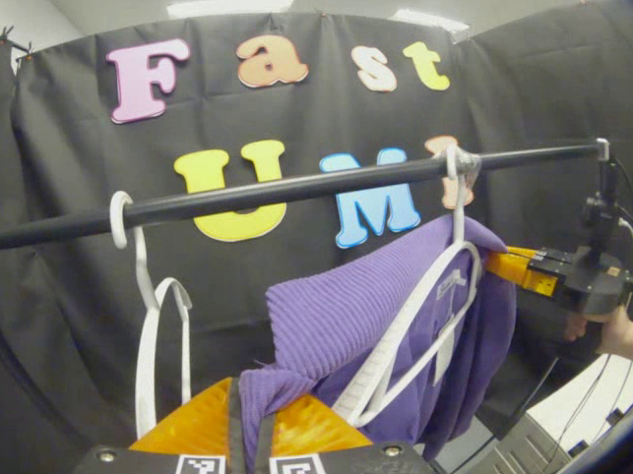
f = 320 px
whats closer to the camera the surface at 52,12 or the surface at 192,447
The surface at 192,447.
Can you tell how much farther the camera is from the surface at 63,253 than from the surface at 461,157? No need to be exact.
42 cm.
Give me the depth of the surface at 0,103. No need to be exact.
52 cm.
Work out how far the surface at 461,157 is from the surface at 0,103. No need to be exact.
122 cm.
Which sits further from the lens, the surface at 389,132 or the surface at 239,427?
The surface at 389,132.
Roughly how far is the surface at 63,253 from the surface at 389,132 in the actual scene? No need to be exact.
118 cm.
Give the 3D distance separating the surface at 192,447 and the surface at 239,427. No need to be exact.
2 cm.
